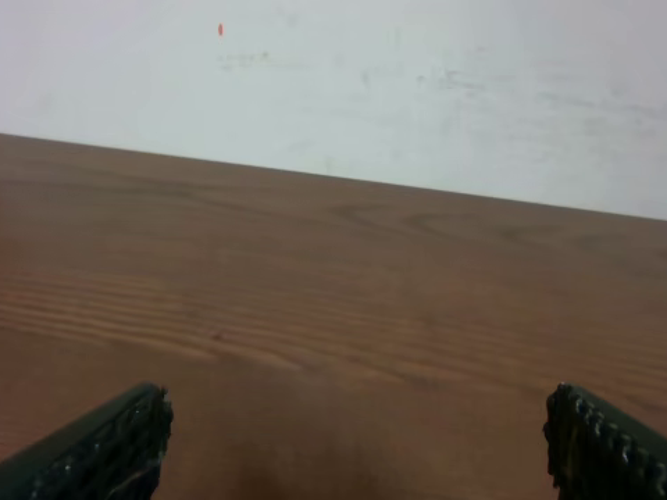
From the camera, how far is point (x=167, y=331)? 34.2 cm
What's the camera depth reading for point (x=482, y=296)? 41.2 cm
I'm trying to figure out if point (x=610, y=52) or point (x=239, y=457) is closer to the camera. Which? point (x=239, y=457)
